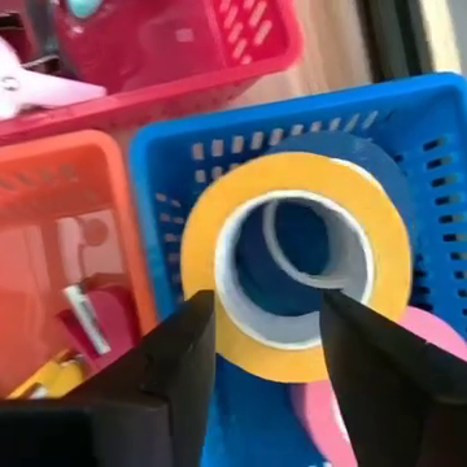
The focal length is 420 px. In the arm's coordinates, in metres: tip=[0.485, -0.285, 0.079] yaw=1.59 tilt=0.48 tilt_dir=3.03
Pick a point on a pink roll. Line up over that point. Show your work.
Pink roll: pixel (439, 330)
Where the gripper would land: (264, 301)
Gap right in the picture ≈ 0.058 m
Gap up in the picture ≈ -0.010 m
Picture right, in the arm's axes = (cos(yaw), sin(yaw)) = (cos(1.59), sin(1.59)) = (-0.019, 1.000)
Picture up, in the arm's axes = (-sin(yaw), cos(yaw)) = (-1.000, -0.019)
Move = gap right * picture right + gap up * picture up = 0.058 * (-0.019, 1.000) + (-0.010) * (-1.000, -0.019) = (0.009, 0.058) m
New position = tip + move = (0.485, -0.285) + (0.009, 0.058) = (0.494, -0.227) m
Distance to move = sqrt(0.009^2 + 0.058^2) = 0.059 m
Already lined up (within 0.02 m)? 0.059 >= 0.02, so no
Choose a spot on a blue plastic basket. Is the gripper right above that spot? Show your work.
Blue plastic basket: pixel (433, 169)
Where the gripper would land: (264, 301)
Gap right in the picture ≈ 0.064 m
Gap up in the picture ≈ 0.046 m
Picture right, in the arm's axes = (cos(yaw), sin(yaw)) = (cos(1.59), sin(1.59)) = (-0.019, 1.000)
Picture up, in the arm's axes = (-sin(yaw), cos(yaw)) = (-1.000, -0.019)
Move = gap right * picture right + gap up * picture up = 0.064 * (-0.019, 1.000) + 0.046 * (-1.000, -0.019) = (-0.047, 0.063) m
New position = tip + move = (0.485, -0.285) + (-0.047, 0.063) = (0.438, -0.222) m
Distance to move = sqrt((-0.047)^2 + 0.063^2) = 0.079 m
Lined up (within 0.02 m)? 0.079 >= 0.02, so no
